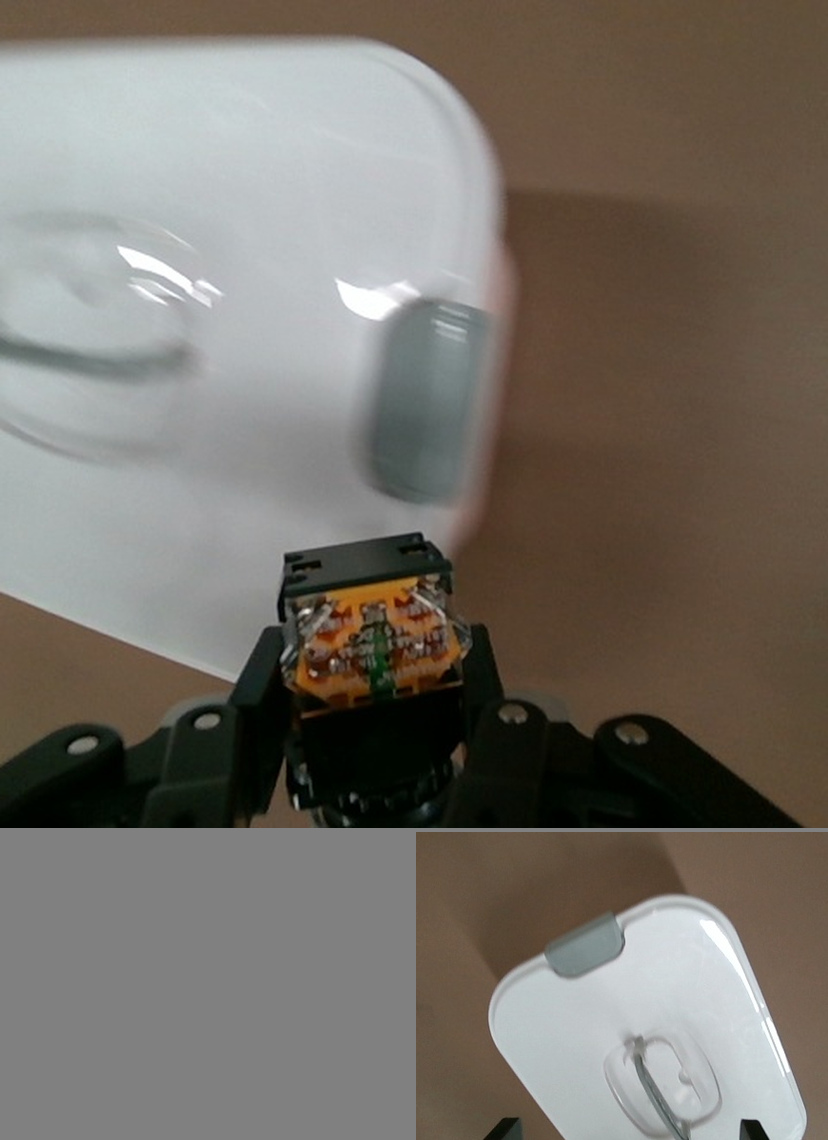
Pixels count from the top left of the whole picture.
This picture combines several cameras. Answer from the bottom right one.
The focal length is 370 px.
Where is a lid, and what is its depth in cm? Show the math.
Pixel: (584, 1055)
Edges: (549, 1118), (766, 1007)
Span in the image = √((766 − 549)² + (1118 − 1007)²) = 244 px
Real span ≈ 23.6 cm
Distance = focal length × real span ÷ span in the image = 370 × 23.6 ÷ 244 = 35.8 cm
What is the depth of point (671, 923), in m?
0.302
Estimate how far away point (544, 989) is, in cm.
31.4
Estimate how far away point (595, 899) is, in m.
0.439
